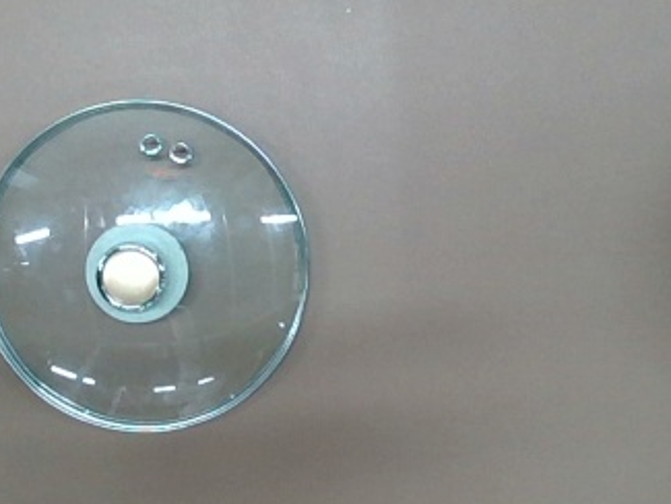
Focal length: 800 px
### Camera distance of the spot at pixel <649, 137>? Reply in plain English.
The camera is 59.7 cm from the spot at pixel <649, 137>.

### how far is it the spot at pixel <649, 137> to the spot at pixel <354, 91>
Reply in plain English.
It's about 21.4 cm.

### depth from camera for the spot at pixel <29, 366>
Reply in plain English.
The spot at pixel <29, 366> sits about 56.4 cm away.

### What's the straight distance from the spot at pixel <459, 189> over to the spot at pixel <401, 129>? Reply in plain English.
About 6.0 cm.

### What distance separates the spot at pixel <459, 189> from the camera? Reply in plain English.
Estimated at 58.6 cm.

